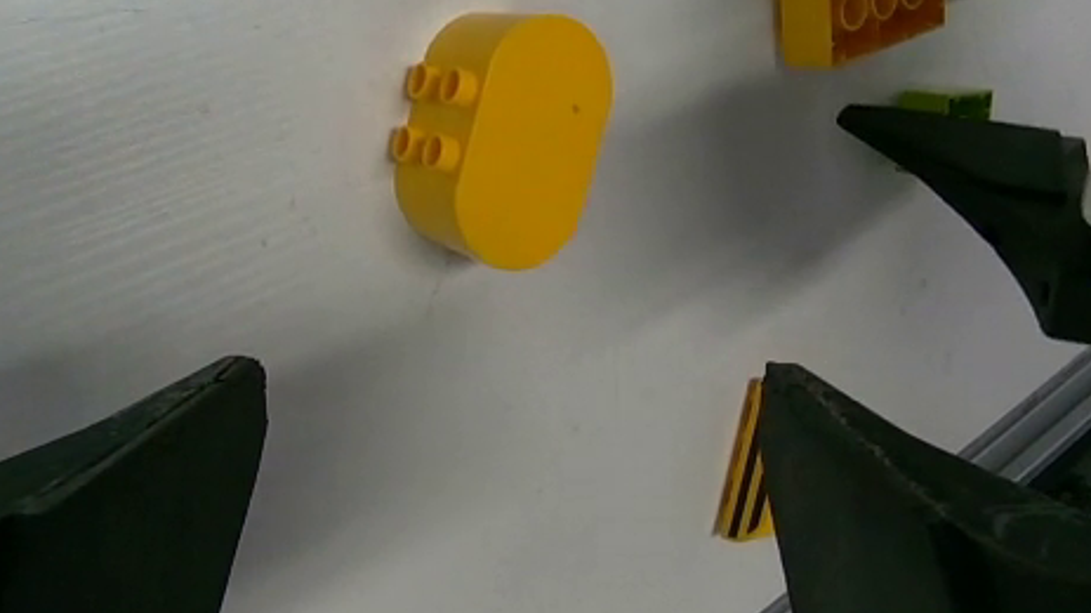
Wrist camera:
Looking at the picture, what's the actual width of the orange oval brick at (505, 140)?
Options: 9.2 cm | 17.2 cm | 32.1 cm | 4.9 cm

4.9 cm

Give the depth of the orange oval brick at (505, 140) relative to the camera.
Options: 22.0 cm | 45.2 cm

22.0 cm

